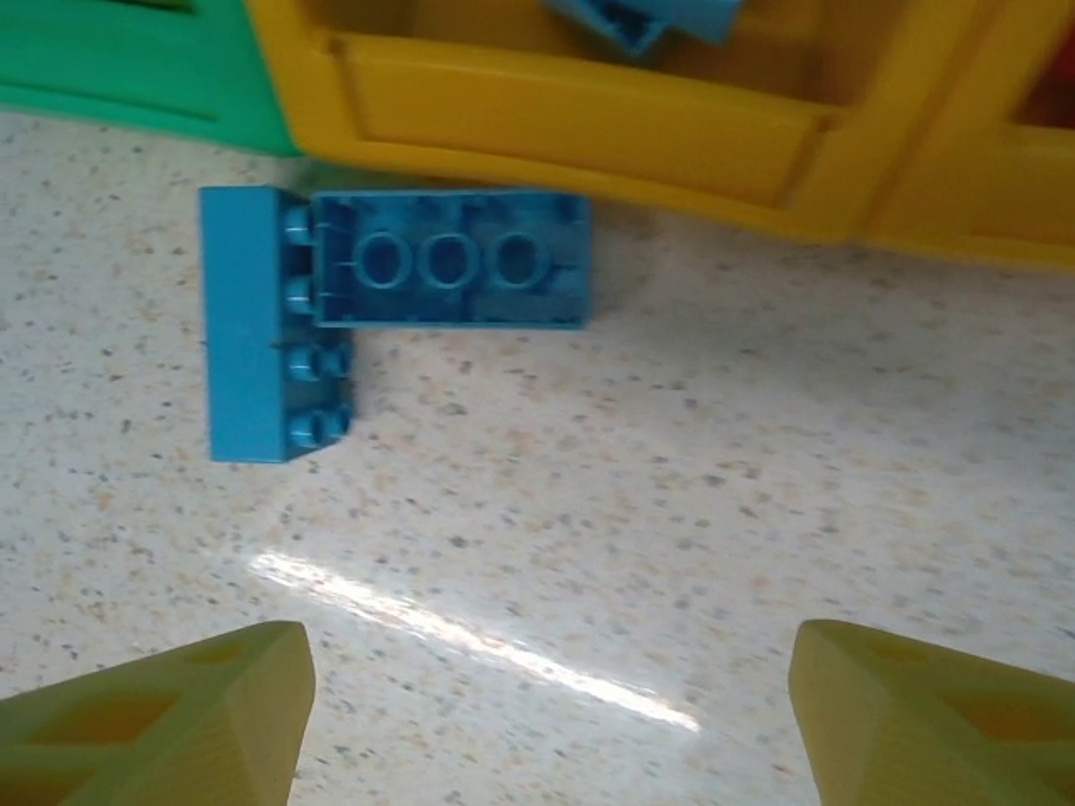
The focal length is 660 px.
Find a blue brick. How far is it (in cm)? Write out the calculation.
Pixel: (405, 259)
Edges: (314, 259), (590, 259)
Size in pixels = 590 − 314 = 276 px
Physical size ≈ 6.4 cm
Distance = focal length × physical size ÷ size in pixels = 660 × 6.4 ÷ 276 = 15.3 cm
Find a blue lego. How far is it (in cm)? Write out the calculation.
Pixel: (277, 370)
Edges: (272, 189), (282, 461)
Size in pixels = √((282 − 272)² + (461 − 189)²) = 272 px
Physical size ≈ 6.2 cm
Distance = focal length × physical size ÷ size in pixels = 660 × 6.2 ÷ 272 = 15.0 cm
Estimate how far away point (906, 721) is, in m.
0.066
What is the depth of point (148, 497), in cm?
19.3
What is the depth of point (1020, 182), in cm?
11.3
